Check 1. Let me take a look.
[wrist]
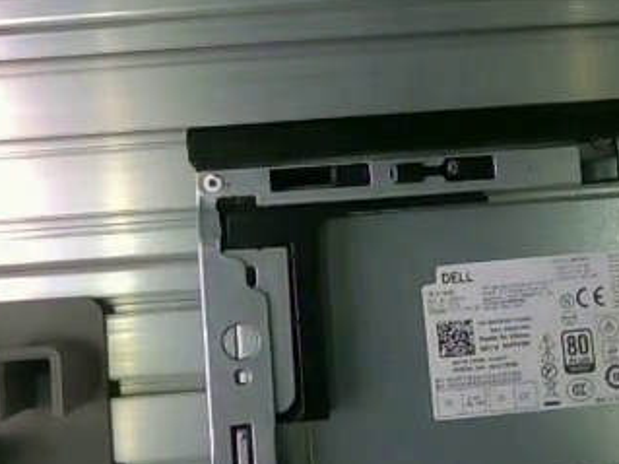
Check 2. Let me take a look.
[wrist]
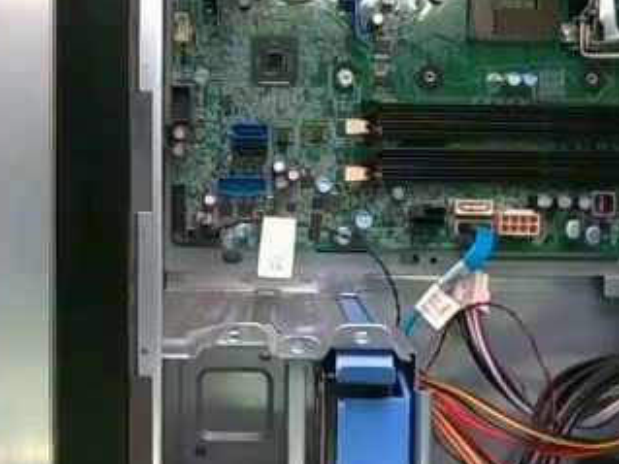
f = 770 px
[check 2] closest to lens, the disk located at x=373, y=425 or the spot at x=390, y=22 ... The disk located at x=373, y=425
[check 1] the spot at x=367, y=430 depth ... 21 centimetres
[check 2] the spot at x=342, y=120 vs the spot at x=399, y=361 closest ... The spot at x=399, y=361
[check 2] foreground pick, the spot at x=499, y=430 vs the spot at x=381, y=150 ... The spot at x=499, y=430
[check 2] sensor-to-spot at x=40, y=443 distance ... 38 centimetres
